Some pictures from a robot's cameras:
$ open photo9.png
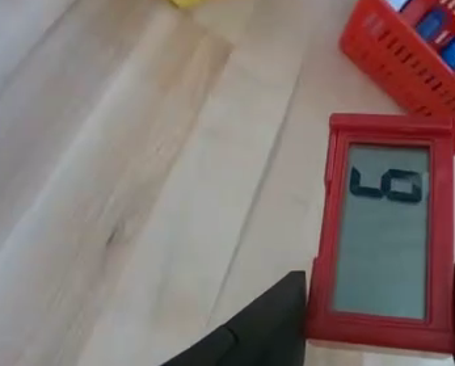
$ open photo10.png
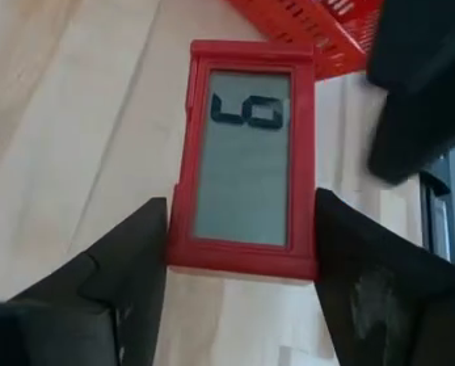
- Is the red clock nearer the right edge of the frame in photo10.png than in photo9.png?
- No.
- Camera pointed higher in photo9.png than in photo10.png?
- Yes.
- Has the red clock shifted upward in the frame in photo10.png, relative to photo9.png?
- Yes.
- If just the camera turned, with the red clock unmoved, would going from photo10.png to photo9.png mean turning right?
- No.
